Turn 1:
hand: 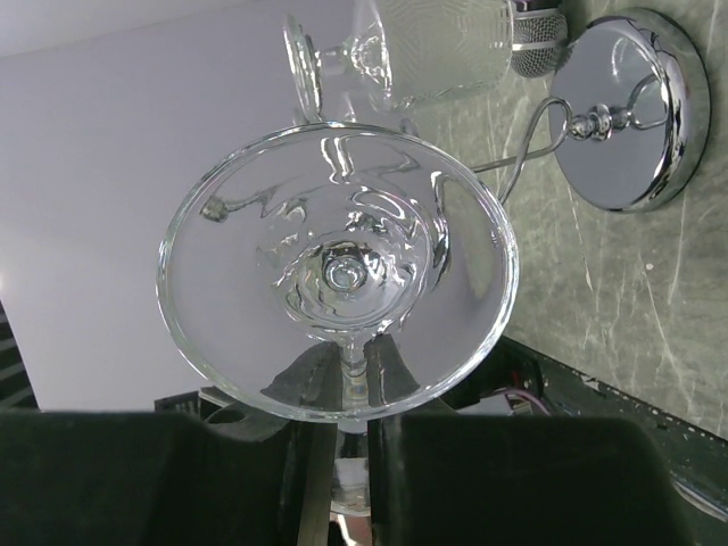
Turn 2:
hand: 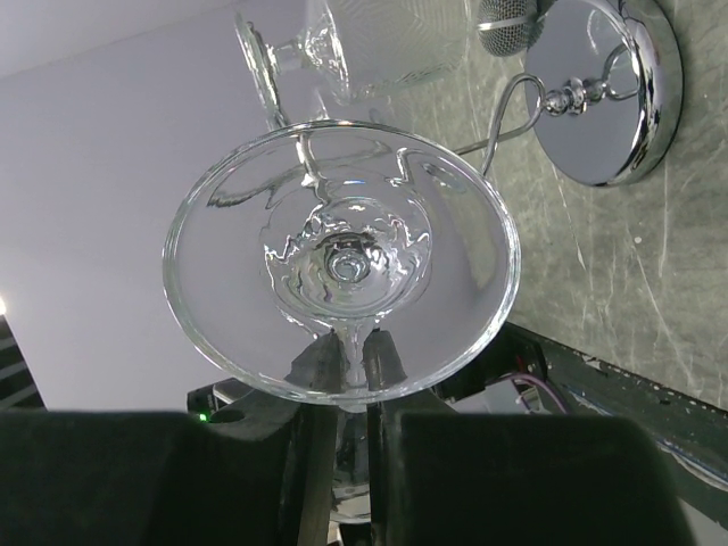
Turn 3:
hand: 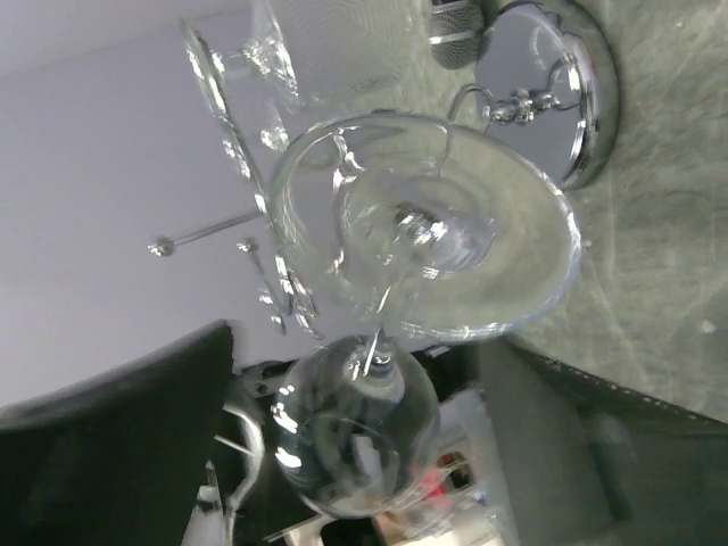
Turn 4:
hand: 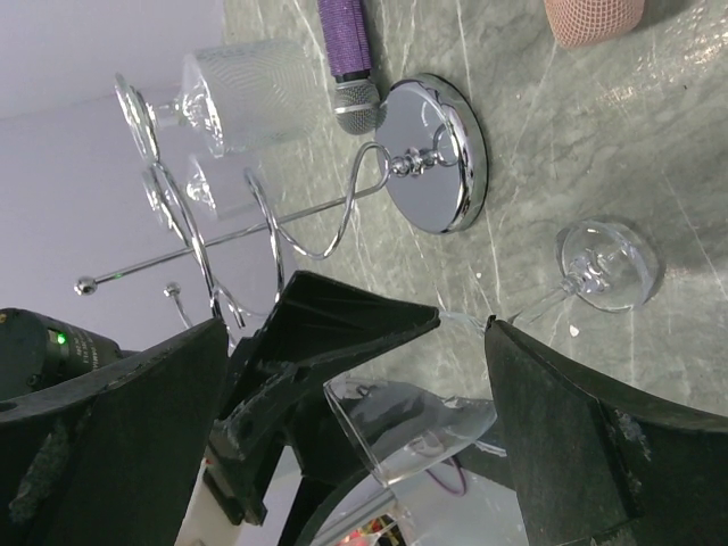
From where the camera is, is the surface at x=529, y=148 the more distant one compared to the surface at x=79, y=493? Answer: yes
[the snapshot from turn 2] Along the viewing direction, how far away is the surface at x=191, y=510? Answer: 3.1 cm
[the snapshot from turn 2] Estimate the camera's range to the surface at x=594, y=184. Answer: 34.9 cm
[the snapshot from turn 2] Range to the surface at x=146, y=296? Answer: 90.9 cm
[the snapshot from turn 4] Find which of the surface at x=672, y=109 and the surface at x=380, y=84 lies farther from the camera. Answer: the surface at x=380, y=84
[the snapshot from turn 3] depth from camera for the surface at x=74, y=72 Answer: 85.3 cm
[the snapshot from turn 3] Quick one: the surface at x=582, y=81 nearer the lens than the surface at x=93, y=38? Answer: yes
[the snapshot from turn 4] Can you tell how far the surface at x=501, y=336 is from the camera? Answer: 13.1 cm
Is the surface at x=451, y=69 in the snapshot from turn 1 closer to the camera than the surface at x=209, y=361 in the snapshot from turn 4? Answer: no
